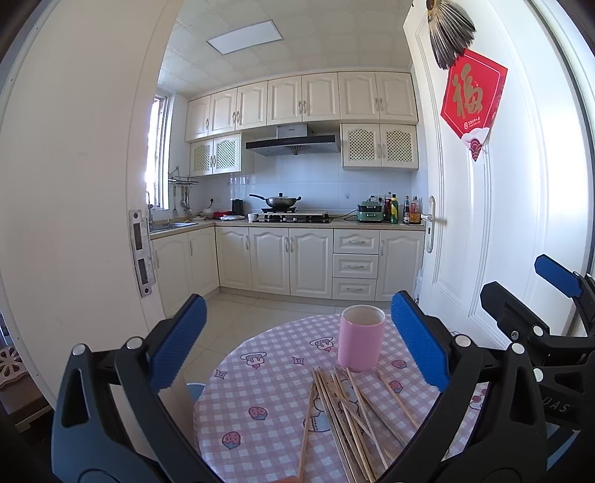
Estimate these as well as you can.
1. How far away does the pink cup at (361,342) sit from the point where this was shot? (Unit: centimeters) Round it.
Maybe 34 cm.
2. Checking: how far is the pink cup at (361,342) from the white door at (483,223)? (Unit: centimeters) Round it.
approx 51 cm
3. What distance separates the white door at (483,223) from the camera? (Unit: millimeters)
About 509 mm.
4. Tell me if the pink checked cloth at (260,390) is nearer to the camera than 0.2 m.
nope
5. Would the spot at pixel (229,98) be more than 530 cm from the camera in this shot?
nope
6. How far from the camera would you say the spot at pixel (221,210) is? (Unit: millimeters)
It's about 2800 mm away.
